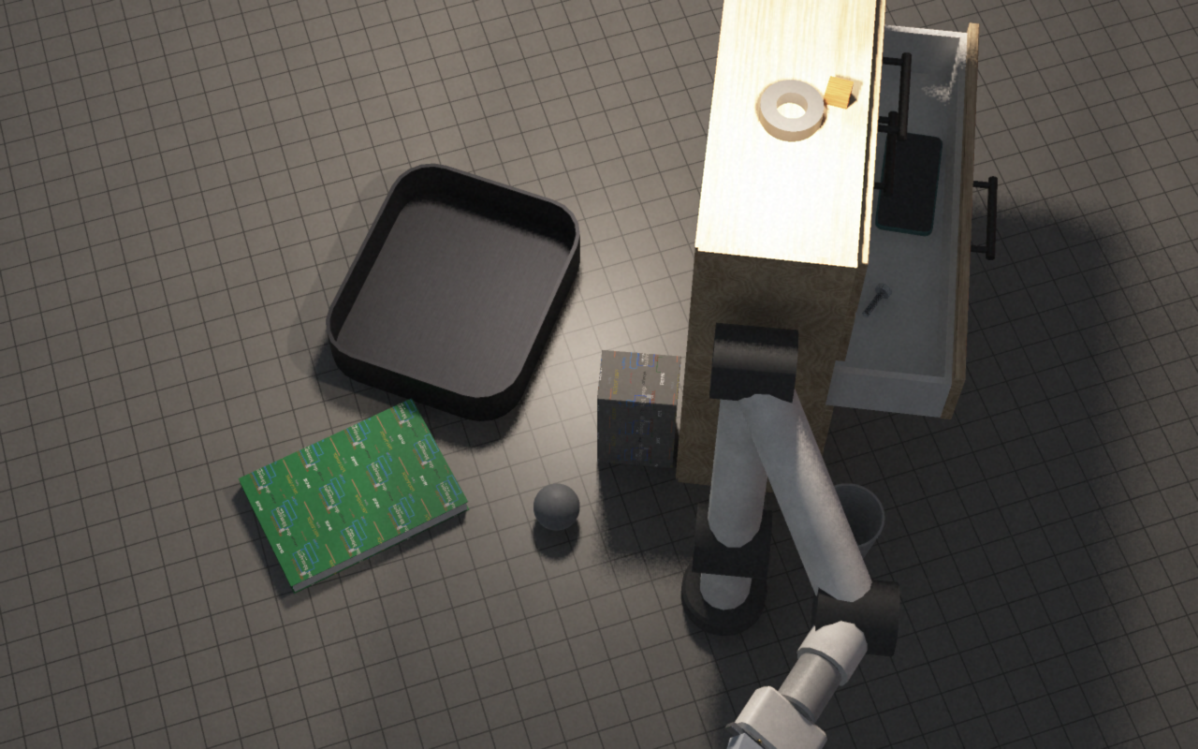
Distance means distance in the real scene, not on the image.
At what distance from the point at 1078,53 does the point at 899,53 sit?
0.443 metres

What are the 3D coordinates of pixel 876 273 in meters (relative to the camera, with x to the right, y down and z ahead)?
(0.325, -0.118, 2.258)

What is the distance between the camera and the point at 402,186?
8.291 feet

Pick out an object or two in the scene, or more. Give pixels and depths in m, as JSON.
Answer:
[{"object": "block", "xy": [838, 92], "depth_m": 1.966}]

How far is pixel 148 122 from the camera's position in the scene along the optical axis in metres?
2.632

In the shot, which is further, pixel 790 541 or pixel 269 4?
pixel 269 4

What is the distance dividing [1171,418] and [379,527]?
99.7 cm

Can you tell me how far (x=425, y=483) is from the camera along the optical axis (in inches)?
92.57

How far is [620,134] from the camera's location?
2623 millimetres

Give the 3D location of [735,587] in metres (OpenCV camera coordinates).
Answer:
(0.156, 0.243, 2.205)

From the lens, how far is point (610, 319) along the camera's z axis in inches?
97.92

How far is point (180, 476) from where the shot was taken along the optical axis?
2.383 m

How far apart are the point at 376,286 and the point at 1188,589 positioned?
1081mm

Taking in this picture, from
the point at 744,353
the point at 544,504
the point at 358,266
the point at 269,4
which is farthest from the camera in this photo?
the point at 269,4

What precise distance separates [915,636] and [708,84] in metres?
0.834

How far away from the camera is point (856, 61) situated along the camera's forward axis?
2.008m

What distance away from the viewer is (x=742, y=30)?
2.027 m
